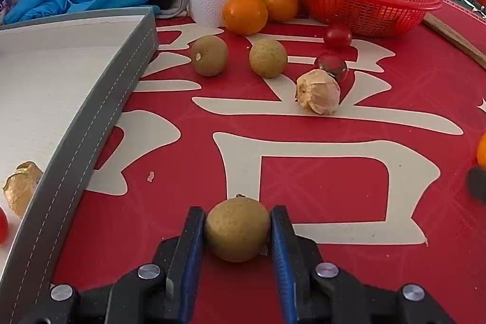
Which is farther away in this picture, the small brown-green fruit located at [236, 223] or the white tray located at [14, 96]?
The white tray
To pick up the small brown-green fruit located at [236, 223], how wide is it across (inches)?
0.9 in
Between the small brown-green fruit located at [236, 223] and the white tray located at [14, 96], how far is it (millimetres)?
209 mm
